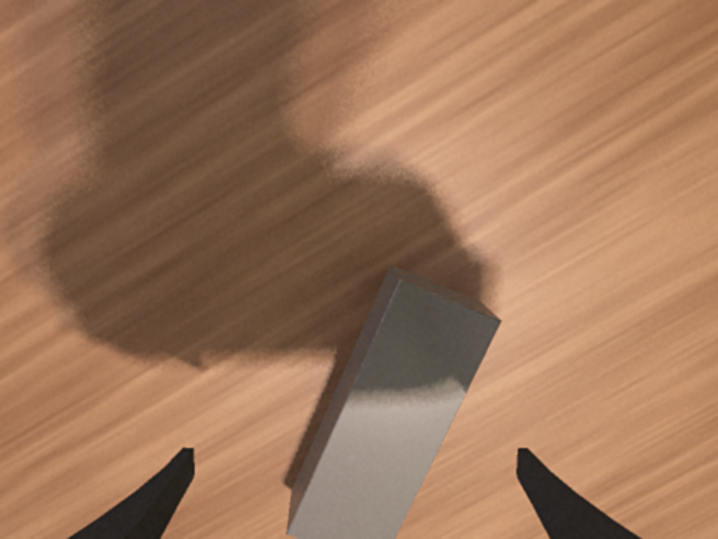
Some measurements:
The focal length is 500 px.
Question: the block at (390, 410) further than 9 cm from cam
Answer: Yes

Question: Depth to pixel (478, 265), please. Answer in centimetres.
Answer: 20.4

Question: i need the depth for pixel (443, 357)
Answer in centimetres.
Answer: 18.2

